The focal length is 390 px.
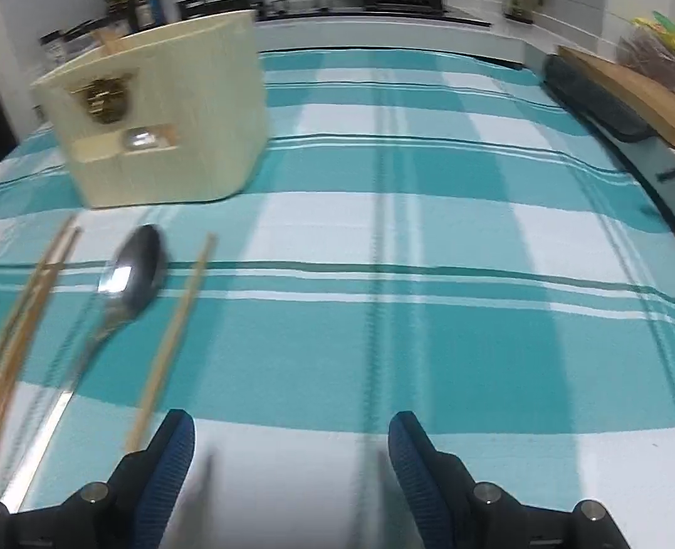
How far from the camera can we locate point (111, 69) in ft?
0.623

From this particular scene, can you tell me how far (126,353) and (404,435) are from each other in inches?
5.88

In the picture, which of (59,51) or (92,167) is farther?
(59,51)

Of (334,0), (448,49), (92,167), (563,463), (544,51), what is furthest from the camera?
(334,0)

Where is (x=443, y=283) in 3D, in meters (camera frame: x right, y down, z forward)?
(0.058, 0.004, 0.205)

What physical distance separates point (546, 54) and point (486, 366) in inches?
21.76

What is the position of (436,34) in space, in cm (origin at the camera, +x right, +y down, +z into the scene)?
(18.0, -41.0, 55.1)

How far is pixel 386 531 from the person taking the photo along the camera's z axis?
0.119 m

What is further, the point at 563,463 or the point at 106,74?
the point at 106,74

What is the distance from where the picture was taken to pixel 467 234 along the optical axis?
0.235 meters

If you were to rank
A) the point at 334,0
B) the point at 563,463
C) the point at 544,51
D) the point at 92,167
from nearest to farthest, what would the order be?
the point at 563,463 → the point at 92,167 → the point at 544,51 → the point at 334,0

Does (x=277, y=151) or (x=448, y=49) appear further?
(x=448, y=49)

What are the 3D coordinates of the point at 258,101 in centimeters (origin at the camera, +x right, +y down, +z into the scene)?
(-6.0, -14.2, 28.7)

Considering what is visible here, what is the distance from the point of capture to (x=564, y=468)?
12.9 centimetres

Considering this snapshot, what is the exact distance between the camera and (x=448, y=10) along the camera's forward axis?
2.348ft

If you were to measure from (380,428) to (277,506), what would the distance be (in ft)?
0.172

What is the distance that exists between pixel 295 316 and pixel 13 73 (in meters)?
0.895

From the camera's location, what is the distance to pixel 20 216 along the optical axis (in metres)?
0.287

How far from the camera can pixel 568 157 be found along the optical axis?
31.5cm

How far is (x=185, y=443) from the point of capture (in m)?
0.099

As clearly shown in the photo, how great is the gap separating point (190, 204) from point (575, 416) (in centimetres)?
27.9

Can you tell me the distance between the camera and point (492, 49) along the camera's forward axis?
55.4cm

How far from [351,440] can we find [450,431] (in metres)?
0.042
